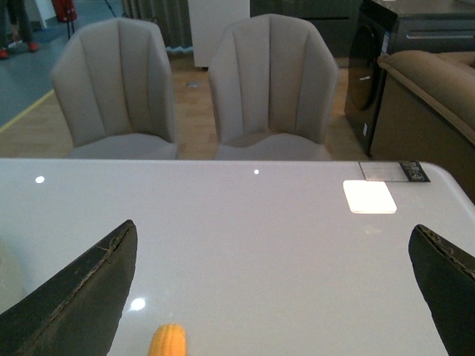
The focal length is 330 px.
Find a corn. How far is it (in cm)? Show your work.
Position in the image: (168, 342)
Edge pixels: (151, 339), (185, 339)
Span in pixels = 185 - 151 = 34 px
Physical span ≈ 3.9 cm
Distance from the camera = focal length · physical span / span in pixels = 330 · 3.9 / 34 = 37.9 cm
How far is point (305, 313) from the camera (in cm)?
45.8
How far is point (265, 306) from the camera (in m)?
0.469
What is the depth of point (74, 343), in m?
0.069
